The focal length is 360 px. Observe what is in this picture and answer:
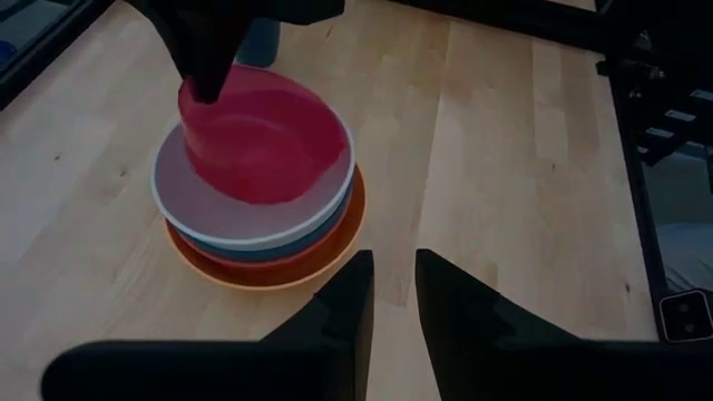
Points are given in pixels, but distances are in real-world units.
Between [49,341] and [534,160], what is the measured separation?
0.525 meters

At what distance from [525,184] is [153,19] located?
1.305 feet

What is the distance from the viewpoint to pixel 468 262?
0.370 metres

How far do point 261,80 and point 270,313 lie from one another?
0.652 ft

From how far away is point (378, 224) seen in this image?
0.381 meters

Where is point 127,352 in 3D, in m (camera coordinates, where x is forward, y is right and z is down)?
(0.035, -0.022, 0.014)

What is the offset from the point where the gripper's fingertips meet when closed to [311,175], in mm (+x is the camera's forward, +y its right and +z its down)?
(173, -48, -42)

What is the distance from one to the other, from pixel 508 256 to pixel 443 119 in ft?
0.638

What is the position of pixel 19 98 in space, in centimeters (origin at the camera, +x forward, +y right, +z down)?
(41.6, -39.5, -12.3)

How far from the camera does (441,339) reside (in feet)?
0.266

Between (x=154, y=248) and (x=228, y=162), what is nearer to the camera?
(x=228, y=162)

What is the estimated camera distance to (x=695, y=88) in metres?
0.595

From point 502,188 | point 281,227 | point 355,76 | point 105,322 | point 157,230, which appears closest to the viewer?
point 281,227

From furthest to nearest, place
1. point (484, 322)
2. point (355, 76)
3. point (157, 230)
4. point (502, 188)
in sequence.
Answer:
point (355, 76), point (502, 188), point (157, 230), point (484, 322)

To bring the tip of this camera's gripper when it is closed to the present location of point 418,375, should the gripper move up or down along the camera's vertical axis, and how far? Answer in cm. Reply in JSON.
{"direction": "down", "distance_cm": 12.9}

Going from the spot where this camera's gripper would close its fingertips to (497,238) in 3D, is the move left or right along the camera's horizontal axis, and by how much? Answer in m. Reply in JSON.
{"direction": "right", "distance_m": 0.138}

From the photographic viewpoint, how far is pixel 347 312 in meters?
0.067

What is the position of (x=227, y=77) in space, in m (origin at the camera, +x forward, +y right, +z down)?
(0.266, -0.097, -0.094)

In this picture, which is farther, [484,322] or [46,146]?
[46,146]

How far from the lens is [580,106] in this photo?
0.514 meters

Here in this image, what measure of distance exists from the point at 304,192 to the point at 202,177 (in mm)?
81

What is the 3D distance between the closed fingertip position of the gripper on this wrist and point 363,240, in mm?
261

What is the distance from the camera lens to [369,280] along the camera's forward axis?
0.275ft

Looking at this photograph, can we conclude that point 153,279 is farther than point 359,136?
No

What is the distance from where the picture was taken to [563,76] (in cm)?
54.5

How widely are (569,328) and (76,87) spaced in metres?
0.612

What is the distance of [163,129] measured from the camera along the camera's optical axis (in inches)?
16.26
